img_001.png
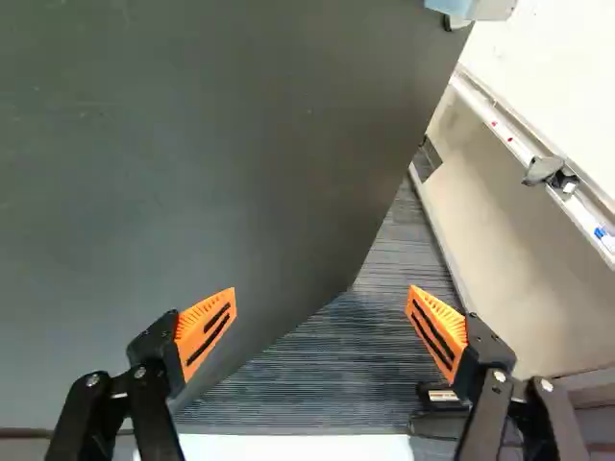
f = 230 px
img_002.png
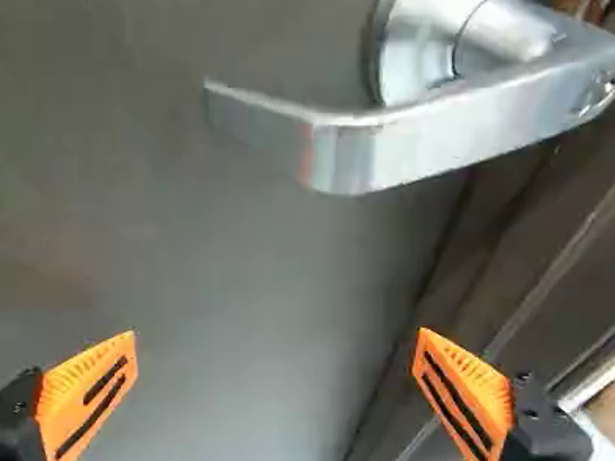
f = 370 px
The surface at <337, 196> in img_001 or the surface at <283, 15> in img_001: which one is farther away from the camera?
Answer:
I'd go with the surface at <337, 196> in img_001.
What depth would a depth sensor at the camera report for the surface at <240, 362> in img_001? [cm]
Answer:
I'd estimate 83.9cm.
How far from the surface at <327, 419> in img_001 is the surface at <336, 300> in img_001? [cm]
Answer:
My estimate is 44.5cm.
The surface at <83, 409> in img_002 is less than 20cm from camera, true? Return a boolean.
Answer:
True
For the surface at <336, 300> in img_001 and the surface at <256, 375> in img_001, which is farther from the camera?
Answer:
The more distant is the surface at <336, 300> in img_001.
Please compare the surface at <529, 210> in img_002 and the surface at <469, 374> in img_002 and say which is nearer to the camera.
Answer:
Should be the surface at <469, 374> in img_002.
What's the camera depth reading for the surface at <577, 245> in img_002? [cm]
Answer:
I'd say 22.9cm.
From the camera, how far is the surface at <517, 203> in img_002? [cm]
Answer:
I'd estimate 25.3cm.
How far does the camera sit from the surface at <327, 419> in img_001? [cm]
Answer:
80.8cm.
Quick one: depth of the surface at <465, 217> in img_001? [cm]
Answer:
Depth: 118.6cm.
